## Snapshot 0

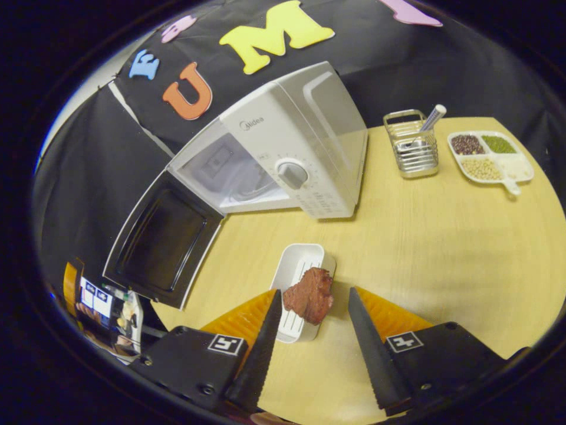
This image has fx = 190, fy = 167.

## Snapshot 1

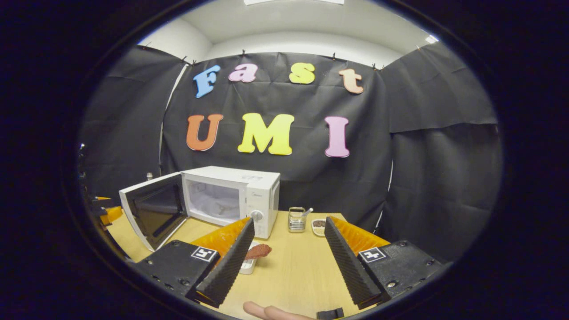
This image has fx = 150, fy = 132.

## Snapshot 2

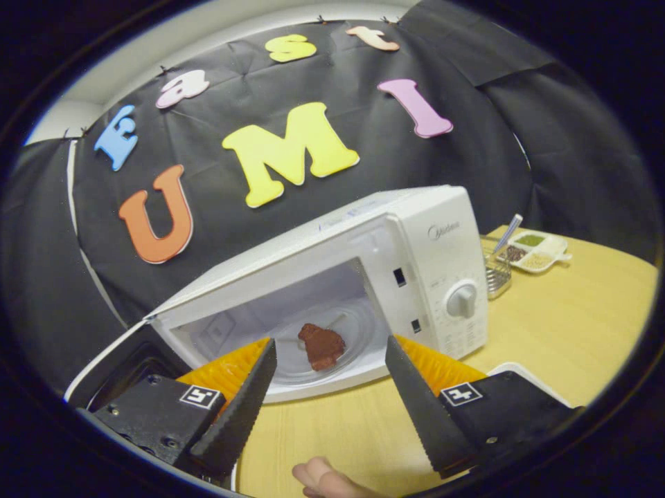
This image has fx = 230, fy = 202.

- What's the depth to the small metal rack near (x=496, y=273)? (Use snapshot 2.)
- Roughly 356 mm
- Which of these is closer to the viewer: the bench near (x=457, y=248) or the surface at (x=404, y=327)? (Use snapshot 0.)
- The surface at (x=404, y=327)
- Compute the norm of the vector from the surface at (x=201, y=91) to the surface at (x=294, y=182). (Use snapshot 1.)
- Roughly 1060 mm
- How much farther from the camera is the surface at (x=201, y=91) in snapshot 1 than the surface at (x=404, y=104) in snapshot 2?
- 281 mm
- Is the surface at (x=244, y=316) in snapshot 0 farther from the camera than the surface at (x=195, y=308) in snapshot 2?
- No
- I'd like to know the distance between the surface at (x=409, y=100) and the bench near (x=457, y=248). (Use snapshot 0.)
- Roughly 494 mm
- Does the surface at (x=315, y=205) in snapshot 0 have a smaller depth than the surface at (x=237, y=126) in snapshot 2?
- Yes
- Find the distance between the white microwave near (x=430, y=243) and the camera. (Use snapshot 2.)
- Roughly 192 mm
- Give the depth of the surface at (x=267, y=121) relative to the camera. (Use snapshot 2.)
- Roughly 563 mm
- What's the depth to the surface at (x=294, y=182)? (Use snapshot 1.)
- Roughly 895 mm
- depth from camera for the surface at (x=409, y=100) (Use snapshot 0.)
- Roughly 362 mm
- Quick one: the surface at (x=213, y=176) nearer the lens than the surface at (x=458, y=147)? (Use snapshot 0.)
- No
